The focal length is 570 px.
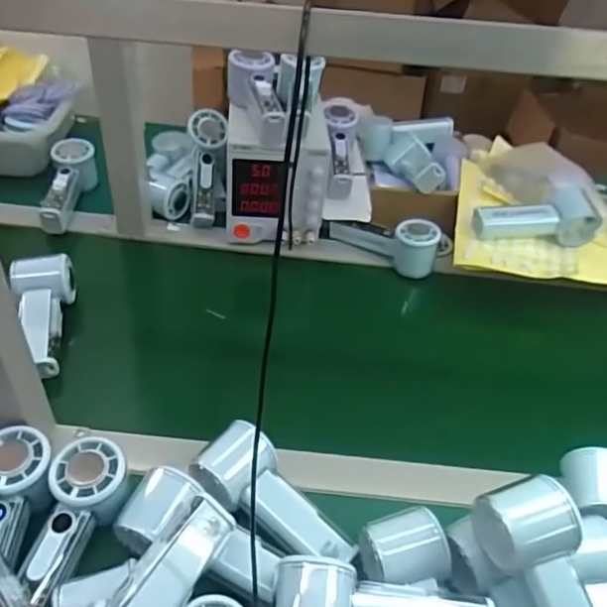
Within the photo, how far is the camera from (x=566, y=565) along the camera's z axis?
15.84 inches

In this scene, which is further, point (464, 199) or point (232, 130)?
point (464, 199)

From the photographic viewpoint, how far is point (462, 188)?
2.680 ft

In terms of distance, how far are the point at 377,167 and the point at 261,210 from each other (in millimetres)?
246

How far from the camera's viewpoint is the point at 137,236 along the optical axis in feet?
2.539

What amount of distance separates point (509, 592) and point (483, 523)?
5.2cm

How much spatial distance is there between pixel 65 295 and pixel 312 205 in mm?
320

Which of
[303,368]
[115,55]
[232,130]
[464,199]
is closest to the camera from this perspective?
[115,55]

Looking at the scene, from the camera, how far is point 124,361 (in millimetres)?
953

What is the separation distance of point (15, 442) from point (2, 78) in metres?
0.637

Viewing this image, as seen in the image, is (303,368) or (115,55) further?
(303,368)

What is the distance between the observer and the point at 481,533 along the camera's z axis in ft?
1.413

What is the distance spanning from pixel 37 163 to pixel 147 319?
11.30 inches

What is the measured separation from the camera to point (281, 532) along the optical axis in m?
0.460

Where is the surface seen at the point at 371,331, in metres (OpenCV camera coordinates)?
(0.105, 0.044, 0.879)

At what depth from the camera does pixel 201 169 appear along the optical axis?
31.42 inches

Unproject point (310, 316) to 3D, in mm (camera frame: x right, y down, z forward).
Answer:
(12, 21, 884)

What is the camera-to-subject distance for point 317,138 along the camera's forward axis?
69.7 cm

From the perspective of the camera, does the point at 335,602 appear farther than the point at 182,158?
No

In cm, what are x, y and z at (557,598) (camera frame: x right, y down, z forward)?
(17.6, 20.4, 39.3)

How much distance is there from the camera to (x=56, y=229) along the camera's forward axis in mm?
761

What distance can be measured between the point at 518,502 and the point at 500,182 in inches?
23.54

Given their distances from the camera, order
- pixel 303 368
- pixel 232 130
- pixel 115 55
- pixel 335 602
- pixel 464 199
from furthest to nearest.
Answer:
pixel 303 368 → pixel 464 199 → pixel 232 130 → pixel 115 55 → pixel 335 602
